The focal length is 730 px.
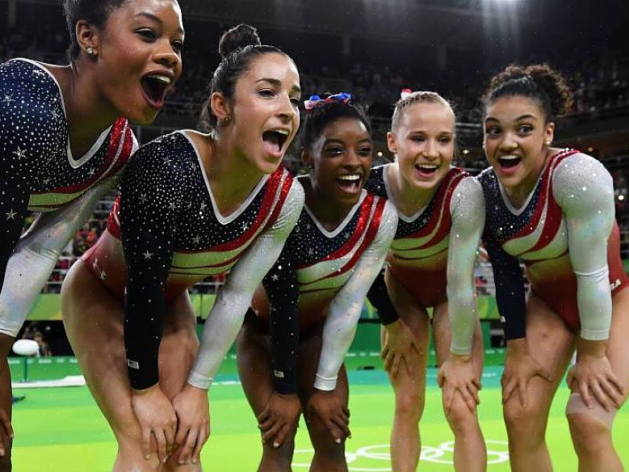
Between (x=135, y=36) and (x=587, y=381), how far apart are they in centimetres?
232

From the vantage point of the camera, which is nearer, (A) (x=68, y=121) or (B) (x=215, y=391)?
(A) (x=68, y=121)

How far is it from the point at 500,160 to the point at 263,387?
1.48 metres

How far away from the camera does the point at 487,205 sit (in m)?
3.51

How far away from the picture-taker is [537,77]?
3.44 m

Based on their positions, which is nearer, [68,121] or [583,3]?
[68,121]

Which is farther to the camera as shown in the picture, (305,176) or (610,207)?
(305,176)

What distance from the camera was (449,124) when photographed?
12.0 ft

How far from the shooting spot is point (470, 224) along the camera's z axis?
11.4 ft

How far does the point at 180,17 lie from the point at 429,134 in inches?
56.9

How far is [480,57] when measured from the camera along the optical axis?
2313cm

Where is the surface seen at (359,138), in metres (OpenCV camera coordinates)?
(0.21, -0.45, 3.38)

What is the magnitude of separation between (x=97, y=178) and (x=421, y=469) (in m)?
2.80

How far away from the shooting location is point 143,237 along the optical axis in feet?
8.54

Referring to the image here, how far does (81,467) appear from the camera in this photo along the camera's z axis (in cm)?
463

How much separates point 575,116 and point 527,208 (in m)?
17.7

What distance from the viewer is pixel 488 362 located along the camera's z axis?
13425 mm

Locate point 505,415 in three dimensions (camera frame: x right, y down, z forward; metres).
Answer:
(0.88, 0.83, 3.38)

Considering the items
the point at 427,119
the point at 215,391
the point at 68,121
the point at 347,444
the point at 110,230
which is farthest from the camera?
the point at 215,391

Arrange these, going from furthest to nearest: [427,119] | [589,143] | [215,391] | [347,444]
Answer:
[589,143] → [215,391] → [347,444] → [427,119]

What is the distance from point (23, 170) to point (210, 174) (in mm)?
702

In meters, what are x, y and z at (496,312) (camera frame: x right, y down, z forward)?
(3.55, 1.49, 14.24)

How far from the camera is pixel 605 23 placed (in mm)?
21534
